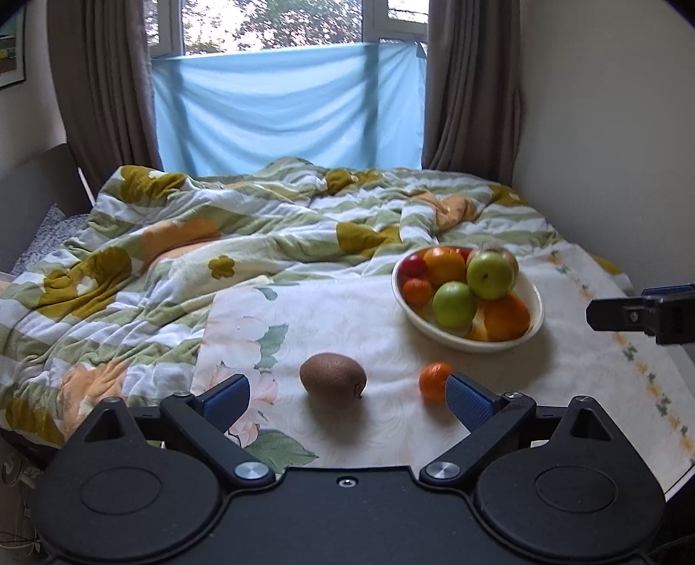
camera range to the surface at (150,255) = 77.8 cm
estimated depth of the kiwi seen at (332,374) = 27.8 cm
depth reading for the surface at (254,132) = 133.3 cm
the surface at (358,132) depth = 141.4 cm
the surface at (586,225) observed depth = 92.7 cm
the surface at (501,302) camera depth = 33.2 cm
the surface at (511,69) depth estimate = 102.9 cm
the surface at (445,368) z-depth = 28.9 cm
